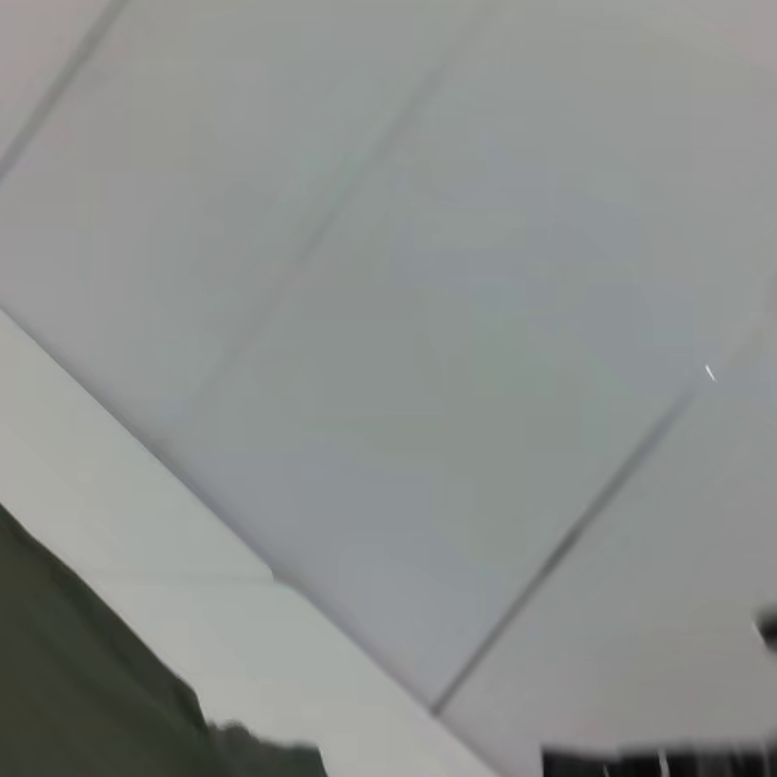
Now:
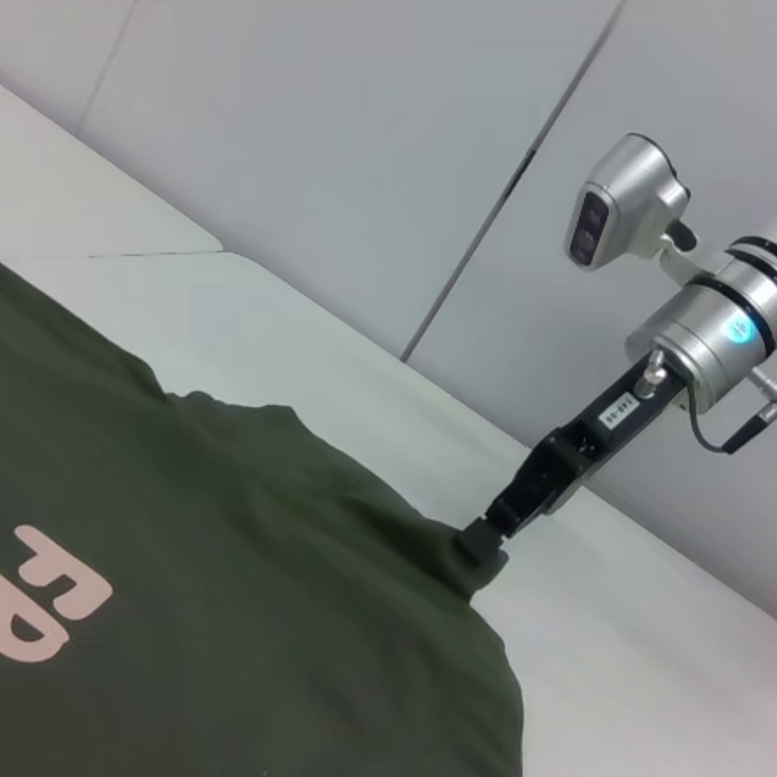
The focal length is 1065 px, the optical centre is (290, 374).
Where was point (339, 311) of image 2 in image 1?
[376, 655]
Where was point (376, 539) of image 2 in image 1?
out of view
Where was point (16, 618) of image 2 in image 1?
out of view
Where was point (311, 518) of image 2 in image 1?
out of view
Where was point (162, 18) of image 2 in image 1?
[250, 366]
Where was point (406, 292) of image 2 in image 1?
[442, 646]
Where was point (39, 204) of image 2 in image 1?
[116, 519]
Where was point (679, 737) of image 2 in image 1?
out of view
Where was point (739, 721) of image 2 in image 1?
out of view
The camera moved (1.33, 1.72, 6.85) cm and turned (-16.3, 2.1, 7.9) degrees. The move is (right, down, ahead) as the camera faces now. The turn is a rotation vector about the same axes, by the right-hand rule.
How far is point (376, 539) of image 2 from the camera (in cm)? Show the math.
In image 1: out of view, so can't triangulate
Depth by eye ≈ 55.3 cm
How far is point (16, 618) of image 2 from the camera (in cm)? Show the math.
In image 1: out of view, so can't triangulate
Depth by eye ≈ 37.3 cm
